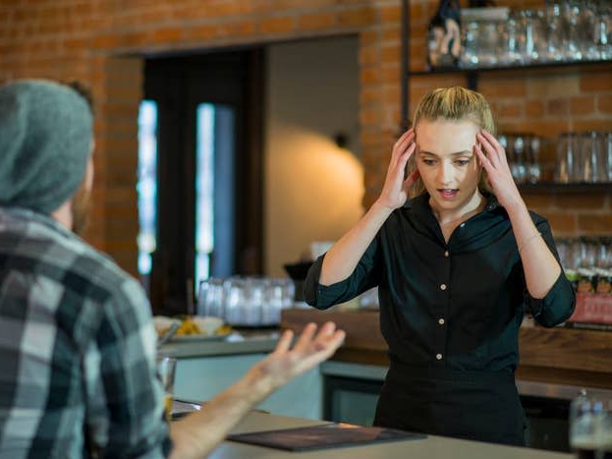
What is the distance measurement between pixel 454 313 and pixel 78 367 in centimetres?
119

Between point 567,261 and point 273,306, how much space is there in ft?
4.17

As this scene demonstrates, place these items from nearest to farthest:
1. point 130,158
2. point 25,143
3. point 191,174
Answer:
1. point 25,143
2. point 130,158
3. point 191,174

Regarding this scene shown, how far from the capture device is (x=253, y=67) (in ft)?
26.2

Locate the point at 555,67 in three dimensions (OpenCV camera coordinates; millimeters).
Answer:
(920, -598, 4334)

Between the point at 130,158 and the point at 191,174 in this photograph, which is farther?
the point at 191,174

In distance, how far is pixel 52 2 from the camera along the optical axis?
6339 mm

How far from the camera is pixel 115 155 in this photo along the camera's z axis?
6.15m

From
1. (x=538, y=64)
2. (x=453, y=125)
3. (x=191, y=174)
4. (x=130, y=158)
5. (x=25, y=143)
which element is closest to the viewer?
(x=25, y=143)

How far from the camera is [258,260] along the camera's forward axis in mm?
7915

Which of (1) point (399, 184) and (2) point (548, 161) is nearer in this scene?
(1) point (399, 184)

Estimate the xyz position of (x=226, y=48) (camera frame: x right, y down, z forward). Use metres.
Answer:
(-0.39, -0.88, 5.72)

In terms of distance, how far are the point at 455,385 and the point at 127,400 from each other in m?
1.11

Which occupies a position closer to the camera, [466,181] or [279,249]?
[466,181]

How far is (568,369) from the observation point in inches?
129

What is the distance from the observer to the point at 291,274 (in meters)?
4.43

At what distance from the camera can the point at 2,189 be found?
1.42 m

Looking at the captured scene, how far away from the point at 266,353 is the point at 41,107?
2795 millimetres

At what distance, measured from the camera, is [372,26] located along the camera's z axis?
499cm

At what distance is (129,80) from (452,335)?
408 centimetres

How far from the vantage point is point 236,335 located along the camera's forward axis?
4.21m

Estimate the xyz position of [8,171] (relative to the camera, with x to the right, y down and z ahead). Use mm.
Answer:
(-358, -70, 1413)

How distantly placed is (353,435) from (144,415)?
65cm
